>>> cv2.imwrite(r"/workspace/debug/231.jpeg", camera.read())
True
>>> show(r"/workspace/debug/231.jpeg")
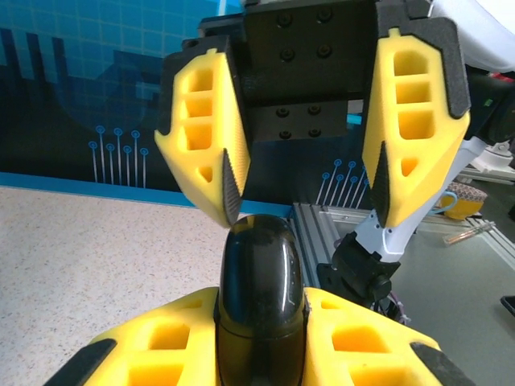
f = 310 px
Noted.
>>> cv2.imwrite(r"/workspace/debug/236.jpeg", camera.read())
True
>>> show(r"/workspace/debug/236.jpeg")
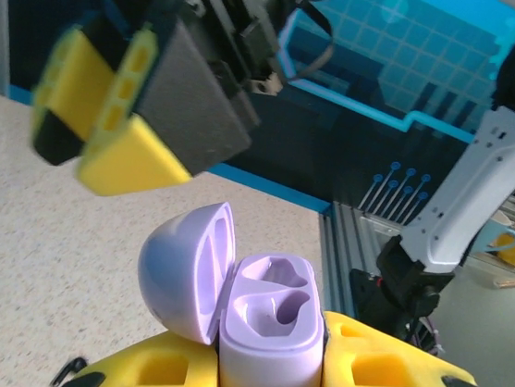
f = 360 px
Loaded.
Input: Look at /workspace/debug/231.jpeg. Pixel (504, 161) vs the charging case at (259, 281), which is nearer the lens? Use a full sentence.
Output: When pixel (504, 161) and the charging case at (259, 281) are compared by distance to the camera, the closer is the charging case at (259, 281).
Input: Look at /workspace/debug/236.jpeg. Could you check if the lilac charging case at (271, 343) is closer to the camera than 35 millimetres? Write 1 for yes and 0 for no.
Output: 0
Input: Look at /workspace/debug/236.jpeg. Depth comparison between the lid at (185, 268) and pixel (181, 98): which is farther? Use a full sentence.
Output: Between pixel (181, 98) and the lid at (185, 268), the one that lies farther from the camera is pixel (181, 98).
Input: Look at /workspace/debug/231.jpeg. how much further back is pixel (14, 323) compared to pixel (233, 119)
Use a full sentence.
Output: From the viewpoint, pixel (14, 323) is farther than pixel (233, 119) by approximately 298 millimetres.
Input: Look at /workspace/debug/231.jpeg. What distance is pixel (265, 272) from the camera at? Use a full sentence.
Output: Relative to the camera, pixel (265, 272) sits at a depth of 69 millimetres.
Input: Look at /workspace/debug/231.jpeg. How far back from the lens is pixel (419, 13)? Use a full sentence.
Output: Looking through the camera, pixel (419, 13) is about 109 millimetres away.
